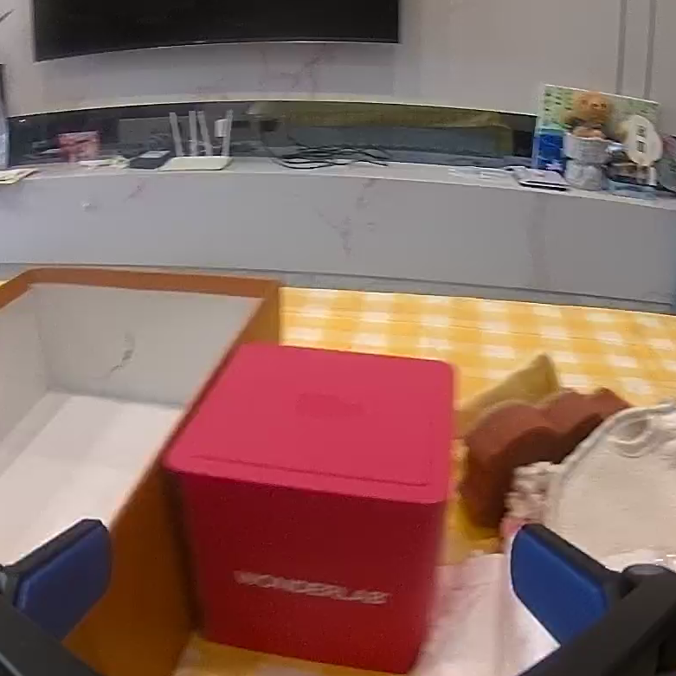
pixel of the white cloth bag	[662, 491]
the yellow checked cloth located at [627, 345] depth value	57 cm
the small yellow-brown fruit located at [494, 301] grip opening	Small yellow-brown fruit not found
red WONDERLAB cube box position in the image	[324, 484]
